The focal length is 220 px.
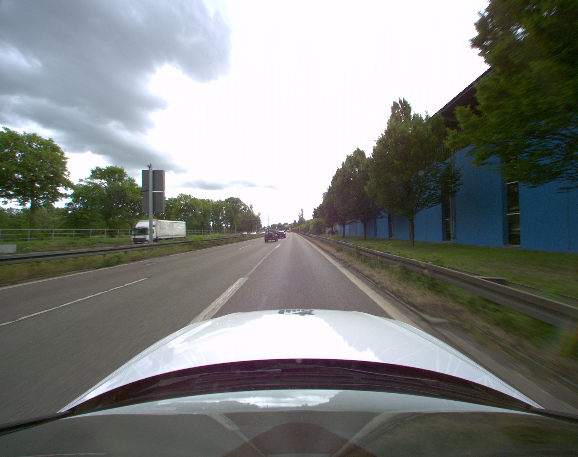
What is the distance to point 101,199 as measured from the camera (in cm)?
3205

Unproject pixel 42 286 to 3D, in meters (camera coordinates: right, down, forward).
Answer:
(-7.39, 1.73, 6.38)

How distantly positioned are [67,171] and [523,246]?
4470 cm

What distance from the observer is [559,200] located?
1252cm

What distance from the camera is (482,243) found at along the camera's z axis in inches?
696

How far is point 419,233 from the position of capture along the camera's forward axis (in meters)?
26.8

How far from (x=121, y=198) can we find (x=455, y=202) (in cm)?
4723

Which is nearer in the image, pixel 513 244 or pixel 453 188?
pixel 513 244

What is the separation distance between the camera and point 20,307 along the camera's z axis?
4.58 metres

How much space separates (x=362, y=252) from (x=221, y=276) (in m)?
5.55

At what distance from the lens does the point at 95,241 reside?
1047 inches

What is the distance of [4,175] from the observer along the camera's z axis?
73.2ft

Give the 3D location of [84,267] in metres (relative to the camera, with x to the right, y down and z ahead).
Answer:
(-8.95, 1.69, 9.27)

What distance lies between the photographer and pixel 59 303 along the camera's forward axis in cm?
482

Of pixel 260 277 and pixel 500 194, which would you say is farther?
pixel 500 194

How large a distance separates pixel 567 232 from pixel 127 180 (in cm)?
5010

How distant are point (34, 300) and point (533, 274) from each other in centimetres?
1338

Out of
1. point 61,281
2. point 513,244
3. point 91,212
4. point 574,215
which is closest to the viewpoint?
point 61,281

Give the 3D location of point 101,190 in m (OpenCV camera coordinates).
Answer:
(-28.74, -5.42, 32.41)

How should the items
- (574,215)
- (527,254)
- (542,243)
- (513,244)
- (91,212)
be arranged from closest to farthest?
(527,254)
(574,215)
(542,243)
(513,244)
(91,212)

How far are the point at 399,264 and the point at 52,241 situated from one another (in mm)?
36932

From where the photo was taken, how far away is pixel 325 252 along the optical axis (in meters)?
13.8

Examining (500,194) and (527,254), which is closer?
(527,254)
